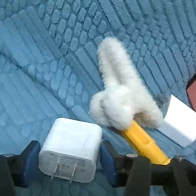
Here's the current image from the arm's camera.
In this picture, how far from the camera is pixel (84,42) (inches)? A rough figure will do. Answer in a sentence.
Pixel (84,42) sits about 10 inches away.
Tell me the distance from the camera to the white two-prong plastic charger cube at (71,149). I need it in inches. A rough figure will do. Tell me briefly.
Roughly 5 inches from the viewpoint.
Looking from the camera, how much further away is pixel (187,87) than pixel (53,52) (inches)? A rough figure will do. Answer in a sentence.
My estimate is 4 inches.
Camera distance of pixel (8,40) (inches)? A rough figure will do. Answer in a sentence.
I'd estimate 10 inches.
